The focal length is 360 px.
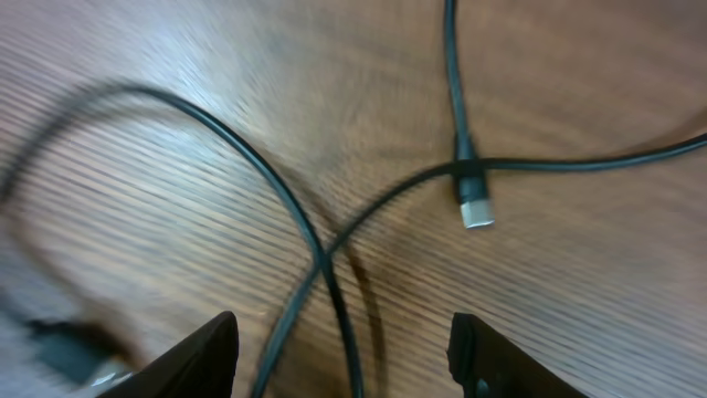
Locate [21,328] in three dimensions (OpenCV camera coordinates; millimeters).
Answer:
(-104, 41, 112)

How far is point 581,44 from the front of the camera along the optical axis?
115 millimetres

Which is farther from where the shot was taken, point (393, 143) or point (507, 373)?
point (393, 143)

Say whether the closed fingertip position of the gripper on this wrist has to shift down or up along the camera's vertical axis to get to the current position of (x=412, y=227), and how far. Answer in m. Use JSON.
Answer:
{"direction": "up", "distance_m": 0.026}

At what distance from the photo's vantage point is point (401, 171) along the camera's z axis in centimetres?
11.3

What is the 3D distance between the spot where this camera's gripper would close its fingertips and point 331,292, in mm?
18

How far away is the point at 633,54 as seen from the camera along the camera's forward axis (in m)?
0.114

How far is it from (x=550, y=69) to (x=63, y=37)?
0.161 m

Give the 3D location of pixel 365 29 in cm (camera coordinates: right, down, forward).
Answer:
(0.5, -5.5, 11.6)

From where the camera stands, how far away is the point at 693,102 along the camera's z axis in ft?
0.371

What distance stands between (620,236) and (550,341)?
1.55 inches

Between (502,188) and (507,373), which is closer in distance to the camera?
(507,373)

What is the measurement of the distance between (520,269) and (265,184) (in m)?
0.084

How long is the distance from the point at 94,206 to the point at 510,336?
138 mm

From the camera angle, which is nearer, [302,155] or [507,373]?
[507,373]

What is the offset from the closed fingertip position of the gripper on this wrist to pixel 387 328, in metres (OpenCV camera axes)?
(0.012, 0.005, 0.015)

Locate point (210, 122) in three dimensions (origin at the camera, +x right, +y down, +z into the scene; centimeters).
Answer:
(-4.5, -2.4, 11.5)

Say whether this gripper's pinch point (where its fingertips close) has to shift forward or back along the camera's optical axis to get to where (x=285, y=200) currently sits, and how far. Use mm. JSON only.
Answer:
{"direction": "forward", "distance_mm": 18}

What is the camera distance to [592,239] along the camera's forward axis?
111 mm

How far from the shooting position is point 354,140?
0.114 metres

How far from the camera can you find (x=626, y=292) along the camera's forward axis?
4.31 inches

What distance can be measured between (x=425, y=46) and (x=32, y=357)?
0.158 metres

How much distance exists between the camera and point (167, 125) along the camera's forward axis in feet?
0.379

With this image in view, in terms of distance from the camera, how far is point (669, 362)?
0.355 feet

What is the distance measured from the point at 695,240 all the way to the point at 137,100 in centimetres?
18.2
